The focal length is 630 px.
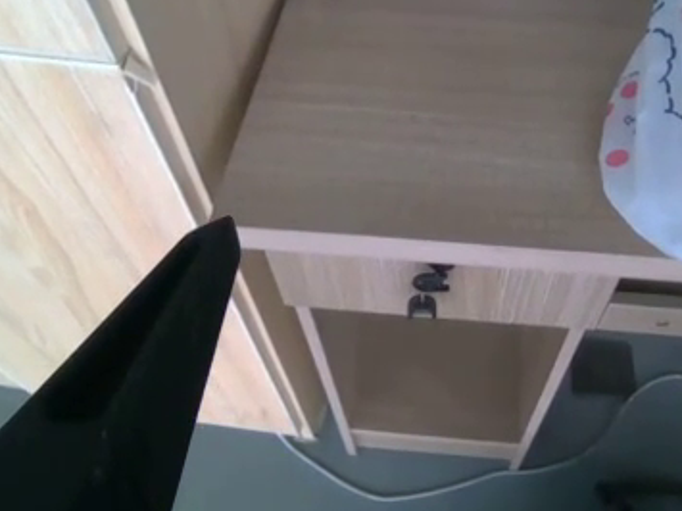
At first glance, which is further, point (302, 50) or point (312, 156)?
point (302, 50)

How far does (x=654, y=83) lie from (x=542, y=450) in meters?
0.786

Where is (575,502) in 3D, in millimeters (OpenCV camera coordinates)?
(383, 407, 1016)

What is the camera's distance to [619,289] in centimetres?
53.2

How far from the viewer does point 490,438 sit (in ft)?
3.194

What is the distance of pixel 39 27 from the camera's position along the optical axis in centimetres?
42.0

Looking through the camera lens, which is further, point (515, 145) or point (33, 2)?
point (515, 145)

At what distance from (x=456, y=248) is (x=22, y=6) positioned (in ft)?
1.031

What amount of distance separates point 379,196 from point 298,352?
1.518 feet

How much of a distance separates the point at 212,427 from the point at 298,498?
0.669 ft

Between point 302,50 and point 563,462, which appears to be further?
point 563,462

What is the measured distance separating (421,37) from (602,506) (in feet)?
2.686

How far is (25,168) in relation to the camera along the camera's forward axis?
55.2 cm

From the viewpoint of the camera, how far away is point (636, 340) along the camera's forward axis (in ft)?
3.831

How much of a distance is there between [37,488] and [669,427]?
1189 millimetres

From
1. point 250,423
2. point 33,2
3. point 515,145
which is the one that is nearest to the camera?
point 33,2

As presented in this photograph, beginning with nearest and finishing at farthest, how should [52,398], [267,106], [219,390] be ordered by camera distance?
1. [52,398]
2. [267,106]
3. [219,390]

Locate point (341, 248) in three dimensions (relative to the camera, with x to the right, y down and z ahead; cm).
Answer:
(0.0, -0.4, 48.8)

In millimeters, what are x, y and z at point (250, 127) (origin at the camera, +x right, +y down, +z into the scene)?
(-74, -105, 548)

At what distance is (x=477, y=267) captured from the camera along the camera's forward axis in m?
0.511

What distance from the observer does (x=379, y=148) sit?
0.523 meters

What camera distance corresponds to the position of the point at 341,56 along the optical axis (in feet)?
1.938

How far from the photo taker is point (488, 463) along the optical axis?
106.6 cm
